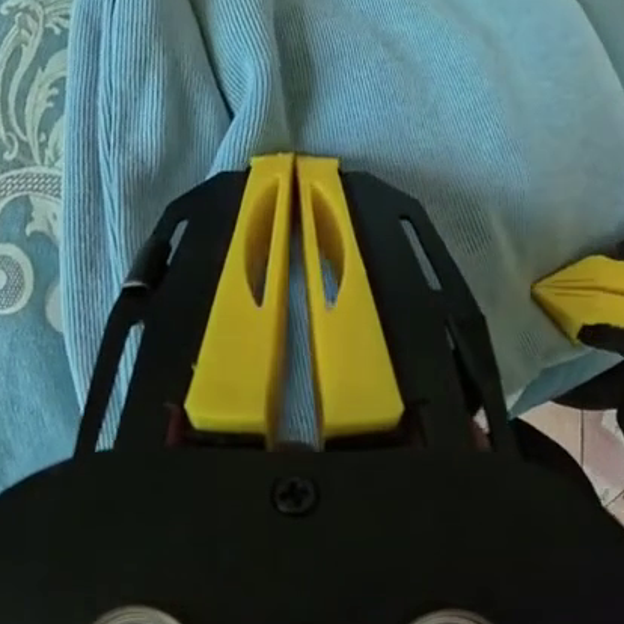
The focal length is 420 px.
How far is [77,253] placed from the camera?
0.171 metres

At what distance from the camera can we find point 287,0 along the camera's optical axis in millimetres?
207

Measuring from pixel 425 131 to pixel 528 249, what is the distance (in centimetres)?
10.2

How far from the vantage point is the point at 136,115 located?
6.62 inches

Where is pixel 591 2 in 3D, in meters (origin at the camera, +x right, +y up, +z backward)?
(0.348, 0.333, -0.342)

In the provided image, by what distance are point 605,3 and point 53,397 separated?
671 mm

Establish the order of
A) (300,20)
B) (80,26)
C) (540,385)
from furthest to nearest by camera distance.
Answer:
(540,385)
(300,20)
(80,26)

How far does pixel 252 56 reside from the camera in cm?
17.7

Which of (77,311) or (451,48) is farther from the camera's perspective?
(451,48)

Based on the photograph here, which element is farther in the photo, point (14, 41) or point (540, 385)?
point (540, 385)

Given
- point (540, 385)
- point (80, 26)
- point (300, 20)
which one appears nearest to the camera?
point (80, 26)

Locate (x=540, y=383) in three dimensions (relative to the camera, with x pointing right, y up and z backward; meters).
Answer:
(0.165, -0.061, -0.293)

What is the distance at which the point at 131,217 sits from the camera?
0.176 metres

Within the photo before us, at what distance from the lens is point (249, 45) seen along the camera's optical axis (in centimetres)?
17.5

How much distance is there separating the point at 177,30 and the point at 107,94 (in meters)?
0.047

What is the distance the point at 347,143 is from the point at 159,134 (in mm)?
104

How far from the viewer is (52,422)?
198mm

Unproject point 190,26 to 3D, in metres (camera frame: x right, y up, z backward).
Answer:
(-0.061, 0.138, -0.170)

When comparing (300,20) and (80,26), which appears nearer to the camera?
(80,26)

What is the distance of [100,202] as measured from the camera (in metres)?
0.174

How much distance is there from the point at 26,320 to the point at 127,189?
0.093 m

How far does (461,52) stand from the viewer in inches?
9.58

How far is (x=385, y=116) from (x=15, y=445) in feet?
0.915
